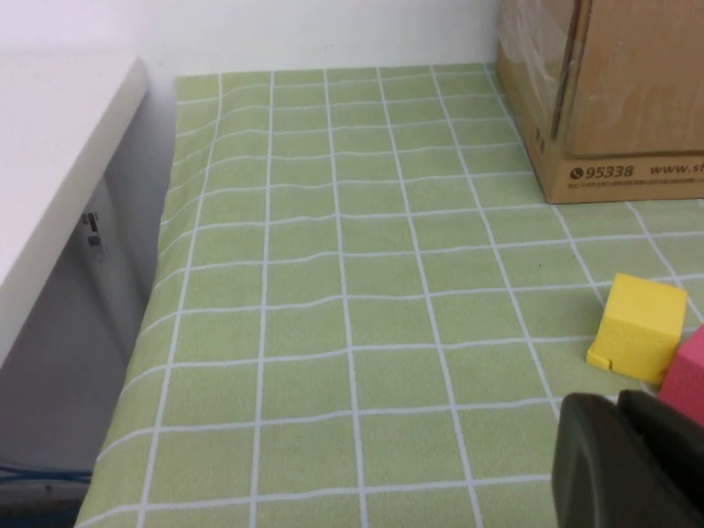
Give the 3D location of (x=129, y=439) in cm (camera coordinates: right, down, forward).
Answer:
(-10.9, 8.3, 33.2)

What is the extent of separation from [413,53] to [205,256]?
0.31m

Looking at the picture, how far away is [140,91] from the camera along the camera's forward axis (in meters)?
0.63

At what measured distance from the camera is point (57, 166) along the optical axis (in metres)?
0.49

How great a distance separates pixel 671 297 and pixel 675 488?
282 millimetres

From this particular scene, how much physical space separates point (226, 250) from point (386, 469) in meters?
0.20

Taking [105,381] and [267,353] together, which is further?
[105,381]

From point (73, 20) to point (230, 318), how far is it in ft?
1.23

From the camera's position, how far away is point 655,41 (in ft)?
1.22

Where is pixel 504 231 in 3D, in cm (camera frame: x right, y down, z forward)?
(10.3, -2.8, 44.0)

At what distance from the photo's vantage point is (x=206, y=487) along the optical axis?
307mm

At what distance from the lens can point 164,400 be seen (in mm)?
346

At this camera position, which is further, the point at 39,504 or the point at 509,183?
the point at 39,504

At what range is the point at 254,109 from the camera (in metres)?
0.59

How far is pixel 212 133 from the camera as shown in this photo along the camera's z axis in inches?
22.28

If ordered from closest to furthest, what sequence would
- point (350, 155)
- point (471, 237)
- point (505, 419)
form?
point (505, 419)
point (471, 237)
point (350, 155)

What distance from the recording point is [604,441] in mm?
92

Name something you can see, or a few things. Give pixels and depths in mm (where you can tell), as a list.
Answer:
- pink cube (689,378)
- yellow cube (641,325): 323 mm
